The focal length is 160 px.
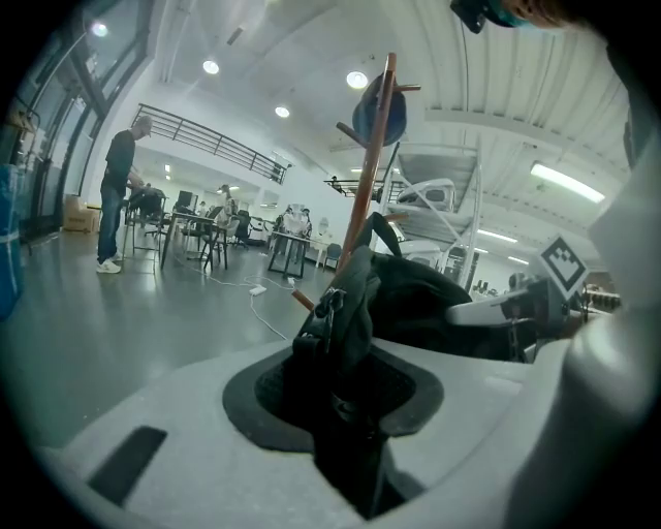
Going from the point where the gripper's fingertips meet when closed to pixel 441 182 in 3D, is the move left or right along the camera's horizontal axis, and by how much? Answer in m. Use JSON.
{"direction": "right", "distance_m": 0.684}

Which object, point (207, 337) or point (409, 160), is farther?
point (409, 160)

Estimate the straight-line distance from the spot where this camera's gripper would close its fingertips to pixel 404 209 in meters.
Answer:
1.039

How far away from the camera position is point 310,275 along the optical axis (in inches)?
128.65

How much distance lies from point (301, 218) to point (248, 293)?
11.586 feet

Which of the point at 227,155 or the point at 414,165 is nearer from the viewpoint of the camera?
the point at 414,165

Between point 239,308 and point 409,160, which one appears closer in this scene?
point 409,160

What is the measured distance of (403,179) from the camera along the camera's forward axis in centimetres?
90.4

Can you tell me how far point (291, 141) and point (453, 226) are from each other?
23.330 feet

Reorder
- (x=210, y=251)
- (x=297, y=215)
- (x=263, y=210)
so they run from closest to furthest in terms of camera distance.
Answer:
(x=210, y=251)
(x=297, y=215)
(x=263, y=210)

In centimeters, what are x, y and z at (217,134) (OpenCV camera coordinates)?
(-354.4, -397.3, 343.0)

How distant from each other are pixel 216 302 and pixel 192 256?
158.8 centimetres

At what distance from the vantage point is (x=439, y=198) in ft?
2.544

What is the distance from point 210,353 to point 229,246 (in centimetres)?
391.3

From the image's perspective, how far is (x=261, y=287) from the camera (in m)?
1.903

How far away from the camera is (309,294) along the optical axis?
2212 millimetres

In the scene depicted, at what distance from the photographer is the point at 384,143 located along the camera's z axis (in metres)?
0.289

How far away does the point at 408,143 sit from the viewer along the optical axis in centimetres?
88.6

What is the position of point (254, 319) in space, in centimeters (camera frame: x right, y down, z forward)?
(-66.3, 52.0, 124.1)

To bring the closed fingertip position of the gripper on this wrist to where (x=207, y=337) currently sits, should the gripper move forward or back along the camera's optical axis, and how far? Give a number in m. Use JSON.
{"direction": "forward", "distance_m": 0.736}

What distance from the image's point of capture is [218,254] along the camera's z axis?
2.359 metres

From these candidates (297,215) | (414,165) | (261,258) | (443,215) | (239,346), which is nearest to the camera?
(443,215)

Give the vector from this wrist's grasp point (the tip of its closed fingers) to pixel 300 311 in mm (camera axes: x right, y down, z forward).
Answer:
(-336, 503, 1528)

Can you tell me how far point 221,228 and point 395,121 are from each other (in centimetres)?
252.0

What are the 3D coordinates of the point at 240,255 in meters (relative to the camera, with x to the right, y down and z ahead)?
(-2.057, -0.115, 3.271)

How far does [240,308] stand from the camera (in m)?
1.334

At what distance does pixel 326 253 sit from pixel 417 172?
3.463 m
